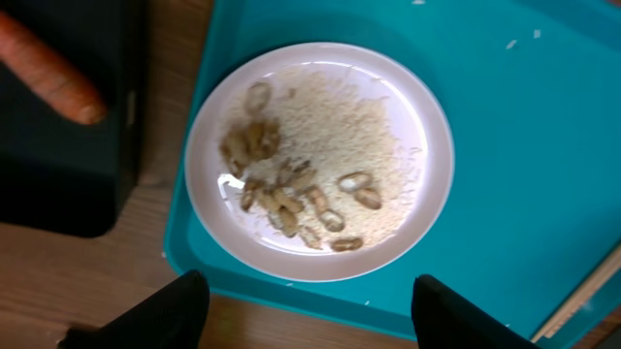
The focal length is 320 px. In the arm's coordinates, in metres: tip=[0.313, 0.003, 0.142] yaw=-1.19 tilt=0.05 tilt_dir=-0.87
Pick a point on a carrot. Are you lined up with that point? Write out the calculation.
Carrot: at (56, 82)
Where the gripper would land: (301, 141)
Offset right in the picture: about -0.146 m
Offset up in the picture: about 0.041 m
Picture right, in the arm's axes = (cos(yaw), sin(yaw)) = (cos(-1.19), sin(-1.19)) = (0.372, -0.928)
Picture up, in the arm's axes = (-sin(yaw), cos(yaw)) = (0.928, 0.372)
Move = offset right * picture right + offset up * picture up = -0.146 * (0.372, -0.928) + 0.041 * (0.928, 0.372) = (-0.016, 0.151) m
Target = tip + move = (0.313, 0.003) + (-0.016, 0.151) = (0.297, 0.154) m
Length of the move = sqrt((-0.016)^2 + 0.151^2) = 0.152 m
Lined up (within 0.02 m)? 0.152 >= 0.02, so no
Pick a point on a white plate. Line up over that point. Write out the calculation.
White plate: at (277, 255)
Where the gripper would land: (301, 141)
Offset right in the picture: about -0.022 m
Offset up in the picture: about -0.105 m
Picture right, in the arm's axes = (cos(yaw), sin(yaw)) = (cos(-1.19), sin(-1.19)) = (0.372, -0.928)
Picture up, in the arm's axes = (-sin(yaw), cos(yaw)) = (0.928, 0.372)
Move = offset right * picture right + offset up * picture up = -0.022 * (0.372, -0.928) + (-0.105) * (0.928, 0.372) = (-0.106, -0.019) m
Target = tip + move = (0.313, 0.003) + (-0.106, -0.019) = (0.207, -0.016) m
Length of the move = sqrt((-0.106)^2 + (-0.019)^2) = 0.108 m
Lined up before the move (within 0.02 m)? 0.108 >= 0.02, so no
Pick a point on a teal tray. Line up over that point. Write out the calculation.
Teal tray: at (525, 233)
Where the gripper would land: (301, 141)
Offset right in the picture: about 0.196 m
Offset up in the picture: about -0.090 m
Picture right, in the arm's axes = (cos(yaw), sin(yaw)) = (cos(-1.19), sin(-1.19)) = (0.372, -0.928)
Picture up, in the arm's axes = (-sin(yaw), cos(yaw)) = (0.928, 0.372)
Move = offset right * picture right + offset up * picture up = 0.196 * (0.372, -0.928) + (-0.090) * (0.928, 0.372) = (-0.011, -0.215) m
Target = tip + move = (0.313, 0.003) + (-0.011, -0.215) = (0.302, -0.212) m
Length of the move = sqrt((-0.011)^2 + (-0.215)^2) = 0.215 m
Lined up before the move (within 0.02 m)? 0.215 >= 0.02, so no
